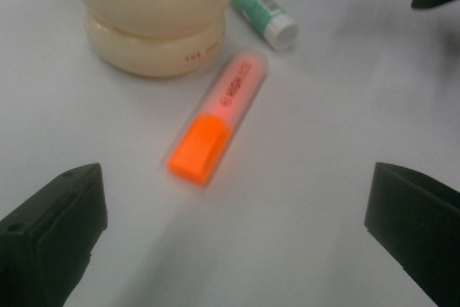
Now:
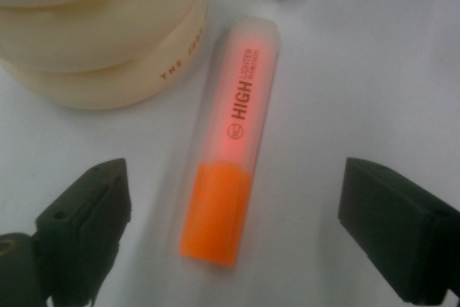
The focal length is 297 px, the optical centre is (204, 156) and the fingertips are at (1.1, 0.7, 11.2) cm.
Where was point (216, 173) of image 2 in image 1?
[206, 120]
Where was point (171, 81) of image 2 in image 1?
[190, 69]
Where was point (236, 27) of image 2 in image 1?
[239, 53]
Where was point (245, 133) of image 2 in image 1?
[232, 104]
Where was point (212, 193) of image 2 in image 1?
[200, 130]
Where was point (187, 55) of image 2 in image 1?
[205, 52]
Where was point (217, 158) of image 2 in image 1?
[209, 113]
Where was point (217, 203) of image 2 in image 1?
[202, 137]
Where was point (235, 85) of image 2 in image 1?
[232, 78]
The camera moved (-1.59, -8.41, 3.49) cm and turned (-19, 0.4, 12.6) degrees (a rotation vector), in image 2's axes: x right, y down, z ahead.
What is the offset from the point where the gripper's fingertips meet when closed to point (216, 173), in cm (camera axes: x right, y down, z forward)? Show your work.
Same point in image 1: (206, 120)
Lens distortion: small
Without the rotation = (206, 120) rotated by (19, -0.4, -12.6) degrees = (184, 13)
Disparity in y = 13 - 173 = -160 px
Pixels from centre = 13 - 156 = -143 px
Depth = (focal length * move down - pixels from centre * move ahead) / disparity = (297 * (-8.41) - (-143) * 3.49) / (-160) = (-2497.77 - (-499.07)) / (-160) = -1998.7 / (-160) = 12.5 cm
Right of the camera = (x - centre x) * depth / focal length = (216 - 204) * 12.5 / 297 = 0.5 cm
Down from the camera = (y - centre y) * depth / focal length = (173 - 156) * 12.5 / 297 = 0.7 cm
From the fingertips = (right, down, depth) - fingertips = (0.5, 0.7, 12.5) - (1.1, 0.7, 11.2) = (-0.6, 0.0, 1.3) cm
Would closing now pinch that exact spot? maybe
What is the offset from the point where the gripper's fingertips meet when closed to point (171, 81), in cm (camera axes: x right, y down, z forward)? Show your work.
Same point in image 1: (190, 69)
Lens distortion: small
Without the rotation = (190, 69) rotated by (19, -0.4, -12.6) degrees = (151, -47)
Disparity in y = -47 - 81 = -128 px
Pixels from centre = -47 - 156 = -203 px
Depth = (focal length * move down - pixels from centre * move ahead) / disparity = (297 * (-8.41) - (-203) * 3.49) / (-128) = (-2497.77 - (-708.47)) / (-128) = -1789.3 / (-128) = 14.0 cm
Right of the camera = (x - centre x) * depth / focal length = (171 - 204) * 14.0 / 297 = -1.6 cm
Down from the camera = (y - centre y) * depth / focal length = (81 - 156) * 14.0 / 297 = -3.5 cm
From the fingertips = (right, down, depth) - fingertips = (-1.6, -3.5, 14.0) - (1.1, 0.7, 11.2) = (-2.7, -4.2, 2.8) cm
Would closing now pinch that exact spot? no
